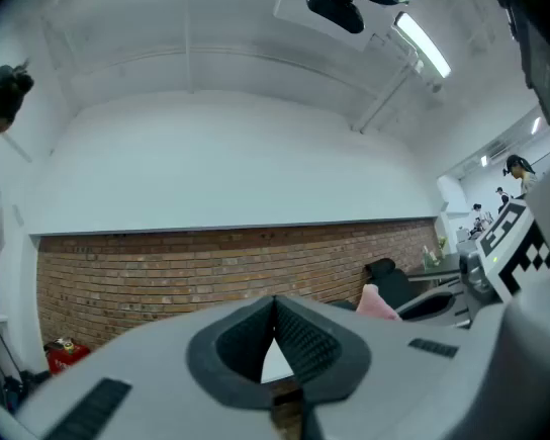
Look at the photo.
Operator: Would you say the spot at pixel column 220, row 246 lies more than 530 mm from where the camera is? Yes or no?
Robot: yes
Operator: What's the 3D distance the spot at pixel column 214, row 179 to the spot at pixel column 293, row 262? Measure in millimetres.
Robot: 855
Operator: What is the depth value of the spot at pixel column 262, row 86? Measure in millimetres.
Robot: 1479
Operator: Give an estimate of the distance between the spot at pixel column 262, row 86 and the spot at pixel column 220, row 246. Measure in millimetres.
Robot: 1862
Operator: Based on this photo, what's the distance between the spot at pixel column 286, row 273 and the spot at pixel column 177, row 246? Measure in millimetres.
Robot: 815
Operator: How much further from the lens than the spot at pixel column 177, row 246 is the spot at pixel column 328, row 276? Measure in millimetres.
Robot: 228
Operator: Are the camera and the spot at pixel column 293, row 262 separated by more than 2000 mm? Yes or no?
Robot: no
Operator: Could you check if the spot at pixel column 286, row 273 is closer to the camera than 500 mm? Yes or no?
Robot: no
